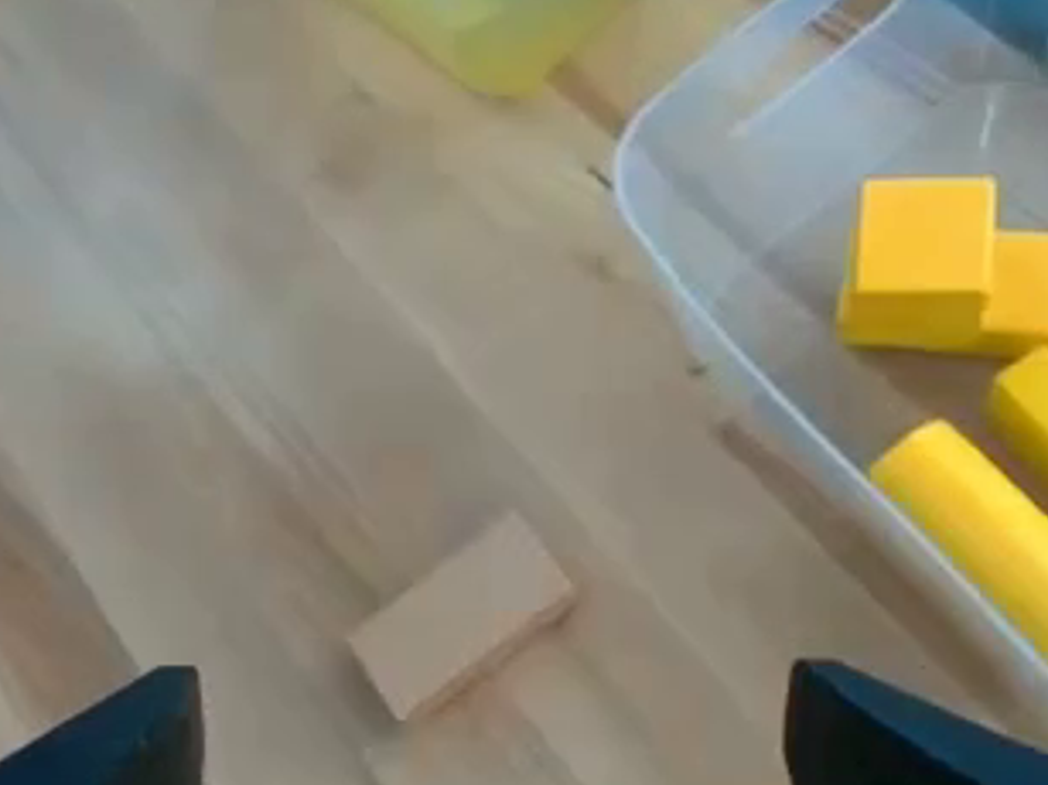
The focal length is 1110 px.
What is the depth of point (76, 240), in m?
0.42
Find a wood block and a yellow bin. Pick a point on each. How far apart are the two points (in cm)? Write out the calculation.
Wood block: at (496, 595), depth ~ 30.7 cm
Yellow bin: at (503, 15), depth ~ 33.4 cm
Offset across the image ~ 17.3 cm
Depth offset = 33.4 - 30.7 = 2.7 cm
Total distance = sqrt(offset across the image**2 + depth offset**2) = sqrt(17.3**2 + 2.7**2) = 17.5 cm
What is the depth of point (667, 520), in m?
0.31
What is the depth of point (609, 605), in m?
0.31
